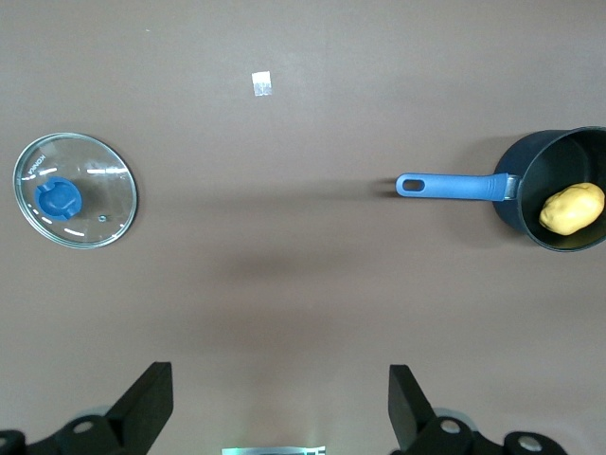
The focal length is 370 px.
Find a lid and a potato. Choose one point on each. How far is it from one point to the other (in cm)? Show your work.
Lid: pixel (74, 185), depth ≈ 50.5 cm
Potato: pixel (578, 206), depth ≈ 51.1 cm
Difference in the image plane ≈ 70.4 cm
Depth difference = 51.1 − 50.5 = 0.6 cm
Distance = √(difference in the image plane² + depth difference²) = √(70.4² + 0.6²) = 70.4 cm
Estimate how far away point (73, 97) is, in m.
0.51
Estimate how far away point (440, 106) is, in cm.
53.2
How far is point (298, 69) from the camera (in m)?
0.51
